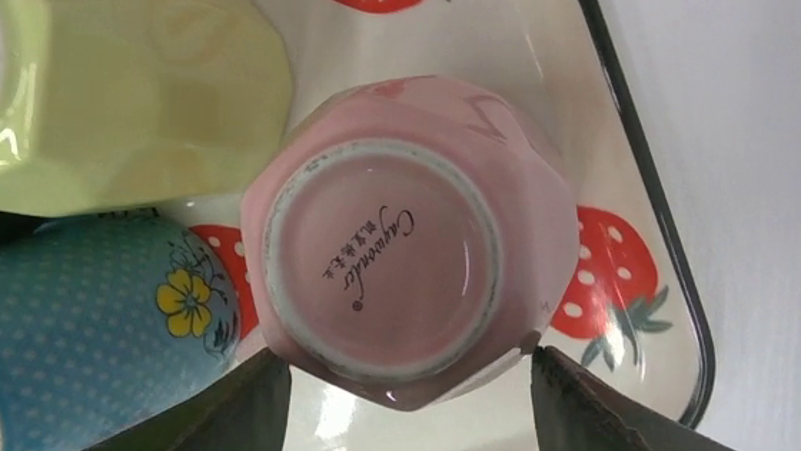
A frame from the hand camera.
Horizontally in the image, is the blue dotted mug at (32, 344) on the left or the right of the pale pink faceted mug at (411, 214)?
left

For alignment with the gripper, which side of the frame should the yellow-green faceted mug at (53, 78) be shifted toward?
right

Assuming the blue dotted mug at (32, 344) stays put, should the pale pink faceted mug at (411, 214) be carried down or up in the picture to reach it?
down

Answer up or down. In the frame, which way is the yellow-green faceted mug at (53, 78) from the blue dotted mug at (32, 344)?
up

